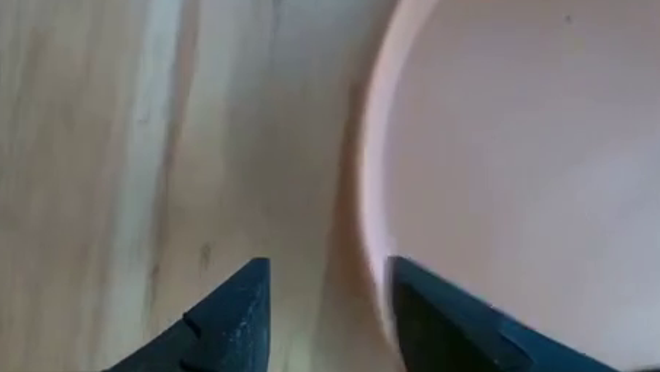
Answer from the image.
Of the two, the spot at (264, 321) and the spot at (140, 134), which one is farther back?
the spot at (140, 134)

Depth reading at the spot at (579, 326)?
15.4 cm

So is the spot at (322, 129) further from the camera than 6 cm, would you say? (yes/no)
yes

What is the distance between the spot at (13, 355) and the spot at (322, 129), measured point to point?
10.0 cm

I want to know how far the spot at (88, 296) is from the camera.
11.7 cm

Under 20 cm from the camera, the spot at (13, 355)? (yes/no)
yes

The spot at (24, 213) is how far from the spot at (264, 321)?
7.3 cm

